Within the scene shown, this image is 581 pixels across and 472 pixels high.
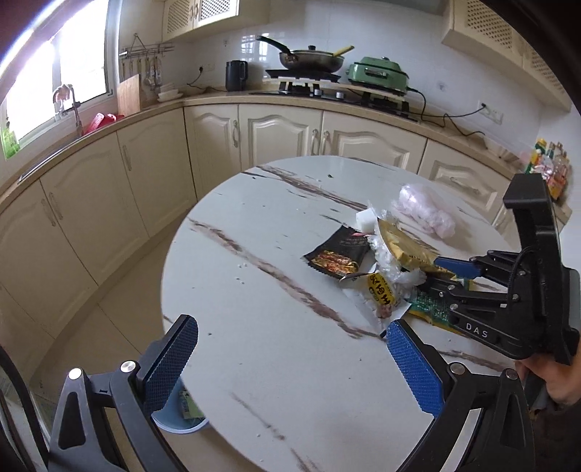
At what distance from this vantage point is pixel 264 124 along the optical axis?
913 millimetres

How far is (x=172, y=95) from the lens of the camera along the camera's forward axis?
118.1 centimetres

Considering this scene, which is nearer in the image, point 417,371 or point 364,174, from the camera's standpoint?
point 417,371

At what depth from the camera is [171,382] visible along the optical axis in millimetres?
75

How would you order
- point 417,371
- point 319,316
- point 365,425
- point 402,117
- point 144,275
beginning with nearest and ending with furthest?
point 417,371
point 365,425
point 319,316
point 402,117
point 144,275

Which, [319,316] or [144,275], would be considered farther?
[144,275]

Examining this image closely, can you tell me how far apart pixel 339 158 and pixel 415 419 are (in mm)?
489

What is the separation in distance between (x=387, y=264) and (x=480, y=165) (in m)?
0.795

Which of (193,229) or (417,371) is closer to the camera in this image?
(417,371)

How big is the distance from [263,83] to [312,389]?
171.7cm

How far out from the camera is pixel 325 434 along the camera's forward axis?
0.119 metres

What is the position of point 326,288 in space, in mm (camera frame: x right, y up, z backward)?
(32, -32, -213)

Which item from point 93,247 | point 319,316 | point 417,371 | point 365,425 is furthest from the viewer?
point 93,247

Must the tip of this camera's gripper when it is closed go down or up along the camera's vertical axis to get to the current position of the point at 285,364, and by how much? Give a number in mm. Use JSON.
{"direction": "down", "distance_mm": 47}

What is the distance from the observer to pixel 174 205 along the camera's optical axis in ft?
4.227

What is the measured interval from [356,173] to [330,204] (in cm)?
14.8

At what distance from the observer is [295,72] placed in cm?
82.8

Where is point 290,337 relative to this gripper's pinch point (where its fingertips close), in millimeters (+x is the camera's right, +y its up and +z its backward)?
(-1, -31, -44)

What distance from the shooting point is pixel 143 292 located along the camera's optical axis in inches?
39.44

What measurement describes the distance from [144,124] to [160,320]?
3.153ft

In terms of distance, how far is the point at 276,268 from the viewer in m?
0.228

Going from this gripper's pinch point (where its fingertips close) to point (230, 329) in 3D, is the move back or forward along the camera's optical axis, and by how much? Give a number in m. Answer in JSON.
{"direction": "forward", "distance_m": 0.046}

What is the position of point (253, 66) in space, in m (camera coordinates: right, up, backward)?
(-0.264, 1.309, -1.210)

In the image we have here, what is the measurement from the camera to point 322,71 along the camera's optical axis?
82.5 centimetres

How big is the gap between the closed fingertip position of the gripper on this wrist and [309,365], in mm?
57

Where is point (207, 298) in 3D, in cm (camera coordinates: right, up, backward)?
(-7.5, -4.0, -19.5)

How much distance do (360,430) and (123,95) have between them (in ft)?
5.388
